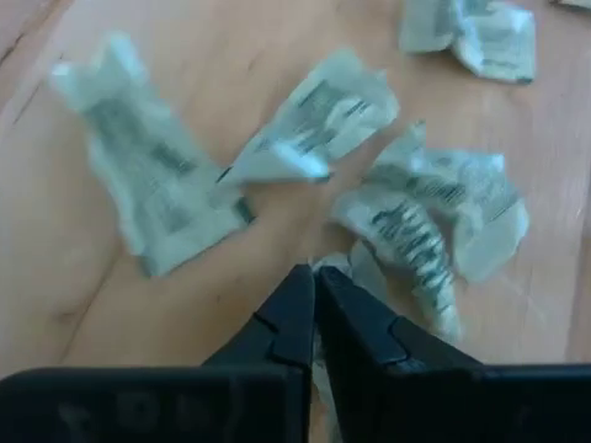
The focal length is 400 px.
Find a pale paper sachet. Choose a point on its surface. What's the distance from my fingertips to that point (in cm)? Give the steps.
Where the fingertips would meet: at (325, 288), depth ~ 10.9 cm
Pale paper sachet: at (158, 174), depth ~ 10.7 cm
Ahead = object depth - fingertip depth = 10.7 - 10.9 = -0.2 cm
Right of the fingertips ~ -4.5 cm
Down from the fingertips ~ -3.1 cm
Straight-line distance = sqrt(ahead**2 + right**2 + down**2) = sqrt((-0.2)**2 + (-4.5)**2 + (-3.1)**2) = 5.5 cm
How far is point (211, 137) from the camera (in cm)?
11.6
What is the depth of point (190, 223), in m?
0.11
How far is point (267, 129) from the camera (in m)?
0.12
